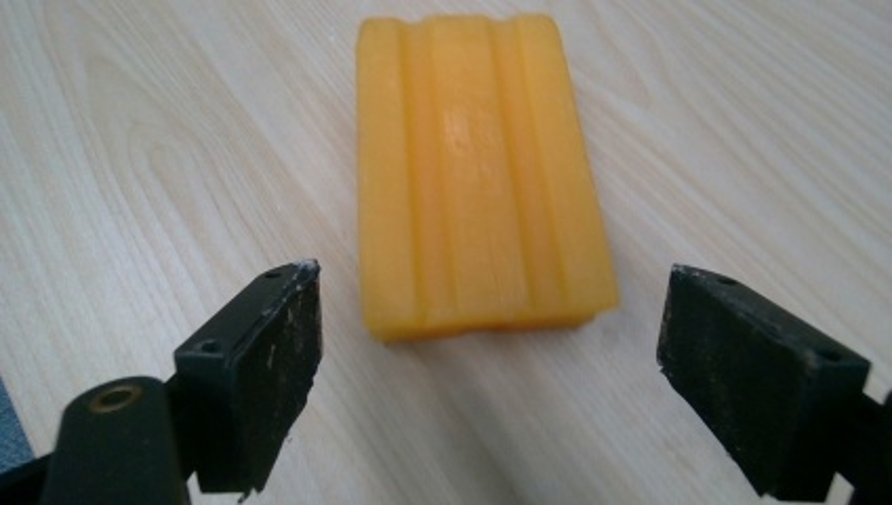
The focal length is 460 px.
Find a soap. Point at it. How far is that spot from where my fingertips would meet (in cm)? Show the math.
Where the fingertips would meet: at (481, 278), depth ≈ 11.2 cm
Soap: at (478, 167), depth ≈ 13.9 cm
Forward = object depth − fingertip depth = 13.9 − 11.2 = 2.7 cm
Right of the fingertips ≈ 0.1 cm
Down from the fingertips ≈ -3.2 cm
Total distance = √(forward² + right² + down²) = √(2.7² + 0.1² + (-3.2)²) = 4.2 cm
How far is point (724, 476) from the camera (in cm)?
14.2
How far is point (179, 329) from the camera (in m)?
0.147
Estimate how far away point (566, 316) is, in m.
0.129
